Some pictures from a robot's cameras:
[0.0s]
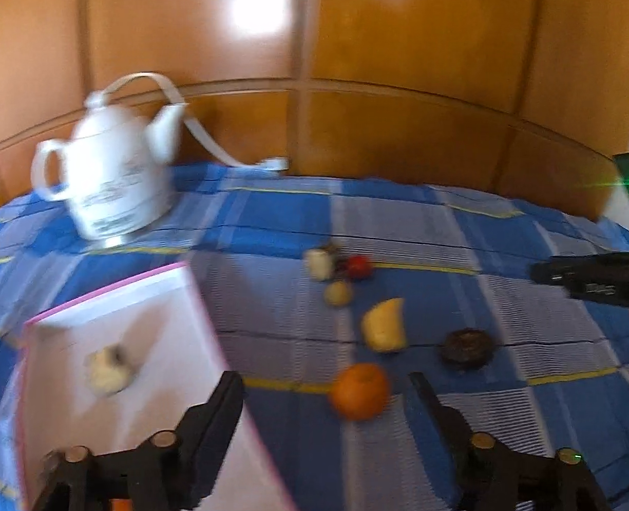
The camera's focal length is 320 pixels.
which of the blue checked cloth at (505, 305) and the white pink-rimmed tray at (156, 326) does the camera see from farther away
The blue checked cloth

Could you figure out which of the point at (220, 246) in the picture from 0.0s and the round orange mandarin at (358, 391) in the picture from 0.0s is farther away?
The point at (220, 246) in the picture from 0.0s

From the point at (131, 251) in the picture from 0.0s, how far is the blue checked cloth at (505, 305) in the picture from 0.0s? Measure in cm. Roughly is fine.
45 cm

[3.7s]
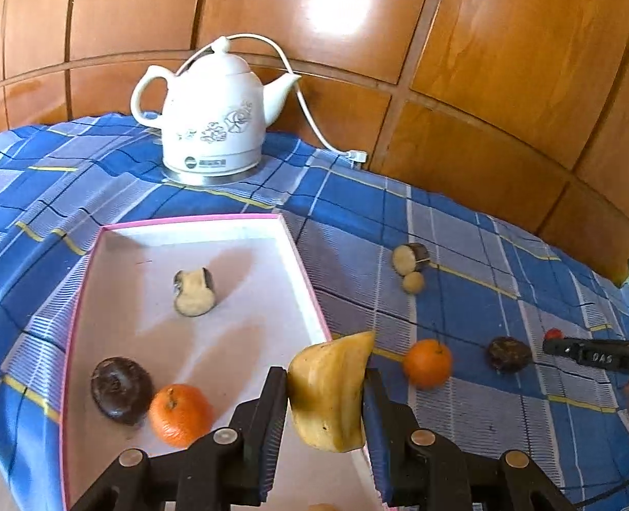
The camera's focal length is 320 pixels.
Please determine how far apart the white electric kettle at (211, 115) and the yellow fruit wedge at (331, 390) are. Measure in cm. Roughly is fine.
36 cm

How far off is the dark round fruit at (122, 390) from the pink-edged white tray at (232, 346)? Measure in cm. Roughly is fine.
9 cm

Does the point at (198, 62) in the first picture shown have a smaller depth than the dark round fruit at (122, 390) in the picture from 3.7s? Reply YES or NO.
NO

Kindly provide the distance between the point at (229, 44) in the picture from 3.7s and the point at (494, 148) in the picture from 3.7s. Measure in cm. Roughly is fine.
47 cm

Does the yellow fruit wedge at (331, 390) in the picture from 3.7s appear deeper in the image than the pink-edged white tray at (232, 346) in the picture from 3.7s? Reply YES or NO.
NO

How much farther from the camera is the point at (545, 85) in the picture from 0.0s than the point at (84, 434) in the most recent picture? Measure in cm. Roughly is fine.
26 cm

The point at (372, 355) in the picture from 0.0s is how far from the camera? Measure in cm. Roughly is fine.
26 cm

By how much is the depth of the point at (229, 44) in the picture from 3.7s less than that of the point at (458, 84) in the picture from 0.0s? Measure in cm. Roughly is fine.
9 cm

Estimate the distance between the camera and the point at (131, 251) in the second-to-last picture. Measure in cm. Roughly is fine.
35 cm

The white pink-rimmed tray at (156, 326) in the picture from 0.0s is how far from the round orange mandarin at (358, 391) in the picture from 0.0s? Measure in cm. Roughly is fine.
19 cm

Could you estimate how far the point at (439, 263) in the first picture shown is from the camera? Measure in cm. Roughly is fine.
36 cm

